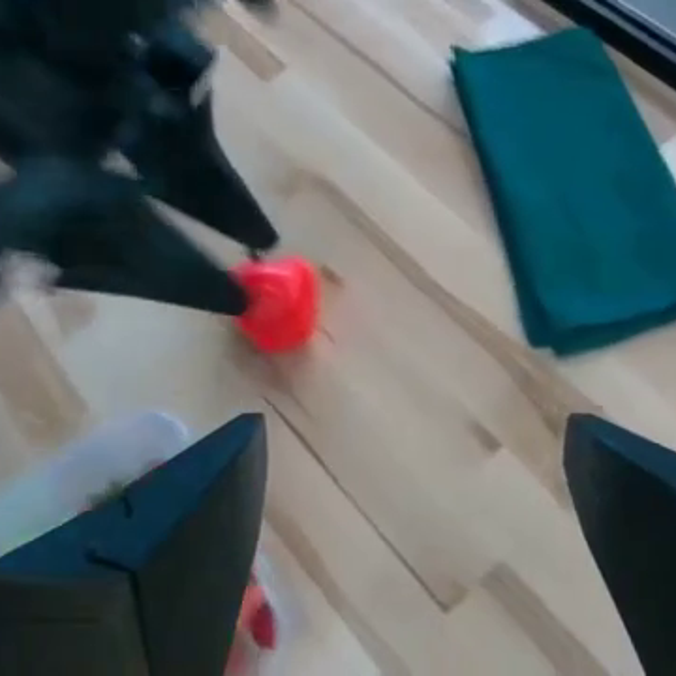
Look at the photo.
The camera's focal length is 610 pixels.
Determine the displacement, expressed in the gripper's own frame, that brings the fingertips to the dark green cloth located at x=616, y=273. right 5.4 in / down 1.5 in / forward 10.6 in
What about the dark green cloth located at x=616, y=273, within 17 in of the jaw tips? yes
